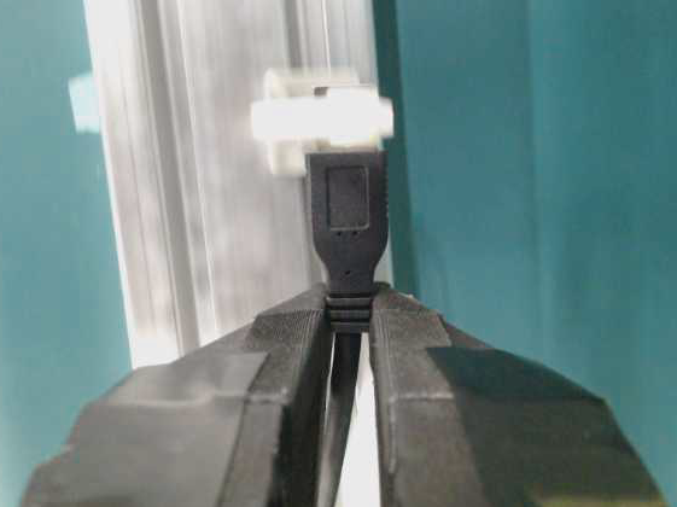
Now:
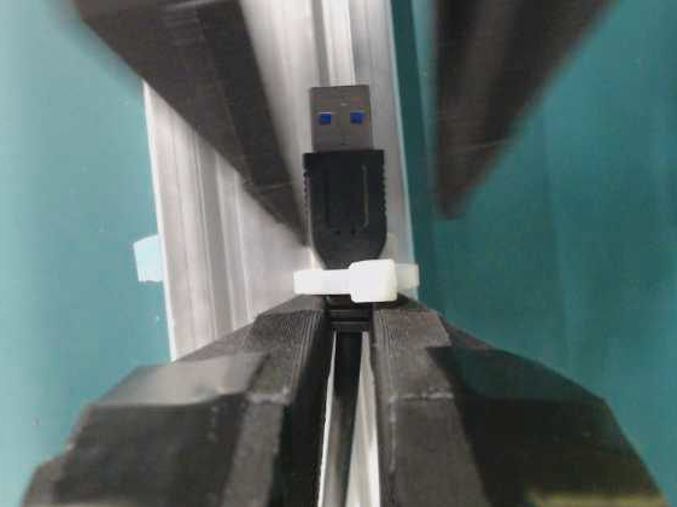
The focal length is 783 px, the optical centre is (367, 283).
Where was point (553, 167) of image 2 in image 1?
[533, 12]
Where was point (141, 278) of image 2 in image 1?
[79, 127]
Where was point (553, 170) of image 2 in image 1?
[533, 16]
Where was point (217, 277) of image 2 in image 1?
[162, 123]
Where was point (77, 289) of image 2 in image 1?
[7, 138]
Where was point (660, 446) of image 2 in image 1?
[630, 313]
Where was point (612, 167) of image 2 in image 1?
[597, 14]
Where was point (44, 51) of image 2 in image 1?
out of view
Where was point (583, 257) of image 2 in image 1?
[561, 114]
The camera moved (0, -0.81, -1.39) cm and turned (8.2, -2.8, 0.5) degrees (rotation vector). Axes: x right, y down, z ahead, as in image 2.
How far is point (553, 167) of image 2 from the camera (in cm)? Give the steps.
Same point in image 1: (533, 12)
Lens distortion: small
Corrected for the turn = (533, 12) rotated by (-8.2, 2.8, -0.5) degrees = (564, 129)
Shift in y = 129 - 167 = -38 px
Pixels from centre = 129 - 283 = -154 px
Depth = (focal length * move down - pixels from centre * move ahead) / shift = (783 * (-0.81) - (-154) * (-1.39)) / (-38) = (-634.23 - 214.06) / (-38) = -848.29 / (-38) = 22.3 cm
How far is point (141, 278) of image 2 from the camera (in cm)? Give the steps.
Same point in image 1: (79, 127)
Lens distortion: small
Corrected for the turn = (79, 127) rotated by (-8.2, 2.8, -0.5) degrees = (126, 245)
Shift in y = 245 - 278 = -33 px
Pixels from centre = 245 - 283 = -38 px
Depth = (focal length * move down - pixels from centre * move ahead) / shift = (783 * (-0.81) - (-38) * (-1.39)) / (-33) = (-634.23 - 52.82) / (-33) = -687.05 / (-33) = 20.8 cm
